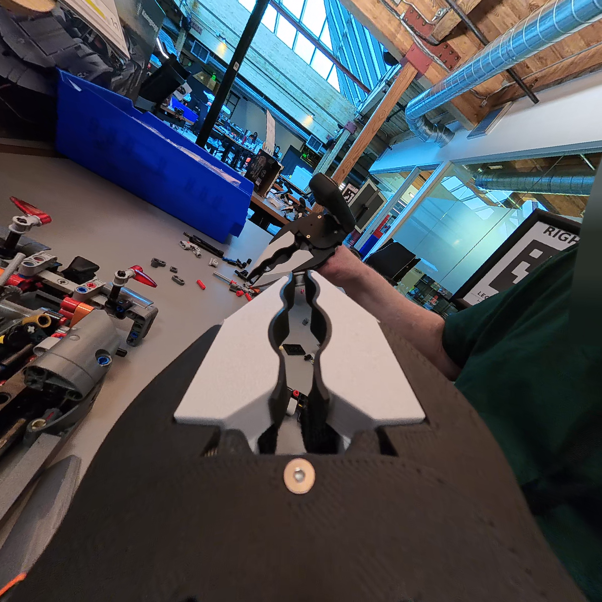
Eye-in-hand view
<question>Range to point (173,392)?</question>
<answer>0.07 meters</answer>
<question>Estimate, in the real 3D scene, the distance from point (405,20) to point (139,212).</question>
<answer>4.55 meters</answer>
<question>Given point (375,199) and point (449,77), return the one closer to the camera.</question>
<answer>point (375,199)</answer>
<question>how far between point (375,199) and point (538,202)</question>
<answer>3.09 meters</answer>
